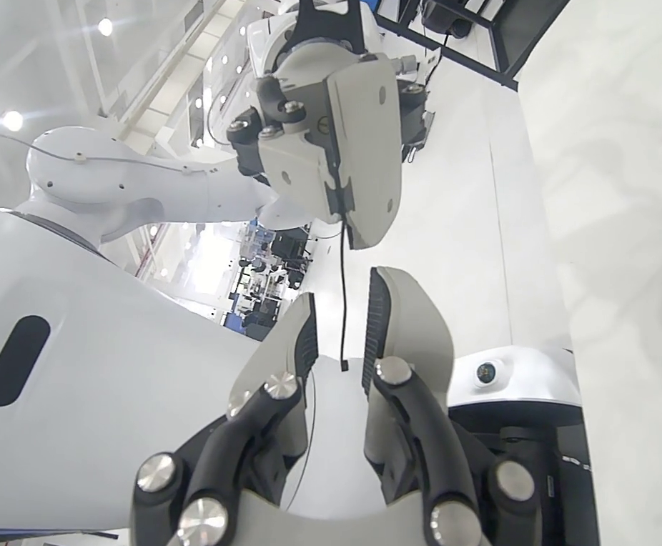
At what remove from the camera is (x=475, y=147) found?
1.86m

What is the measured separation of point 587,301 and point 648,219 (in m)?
0.07

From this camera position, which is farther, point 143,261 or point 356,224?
point 143,261

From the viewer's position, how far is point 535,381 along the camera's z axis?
25.24 inches

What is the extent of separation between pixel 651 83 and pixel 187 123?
18.759ft

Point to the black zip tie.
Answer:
(344, 261)

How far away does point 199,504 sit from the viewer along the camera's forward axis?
56 mm

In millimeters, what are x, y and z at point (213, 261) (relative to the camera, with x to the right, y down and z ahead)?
(-1654, -171, 4926)

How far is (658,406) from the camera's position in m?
0.19

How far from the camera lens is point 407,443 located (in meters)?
0.07

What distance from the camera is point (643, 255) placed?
0.750 ft

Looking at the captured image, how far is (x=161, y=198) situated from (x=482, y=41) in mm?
2417

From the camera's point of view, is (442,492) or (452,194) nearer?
(442,492)

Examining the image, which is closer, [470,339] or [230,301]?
[470,339]

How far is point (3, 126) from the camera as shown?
3149 millimetres

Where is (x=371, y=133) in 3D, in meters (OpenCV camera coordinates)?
(0.014, -0.044, 0.110)

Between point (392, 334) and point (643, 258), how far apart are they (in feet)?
0.77

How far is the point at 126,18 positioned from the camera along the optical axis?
407.0 centimetres
